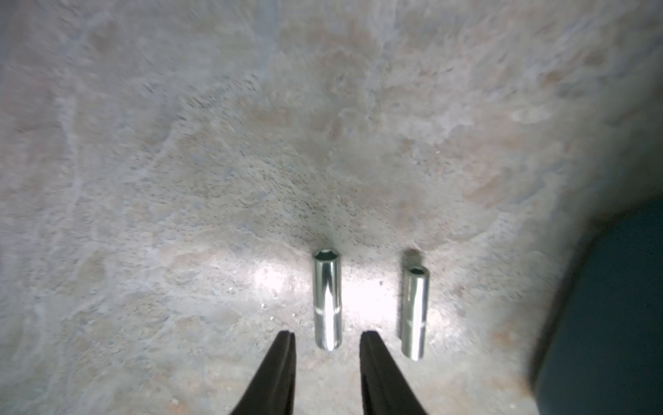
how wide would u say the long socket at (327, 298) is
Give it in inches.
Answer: approximately 0.6 inches
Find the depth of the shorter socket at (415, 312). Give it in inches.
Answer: approximately 4.5 inches
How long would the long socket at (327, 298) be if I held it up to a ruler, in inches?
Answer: approximately 2.2 inches
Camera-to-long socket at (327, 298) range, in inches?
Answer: approximately 4.8 inches
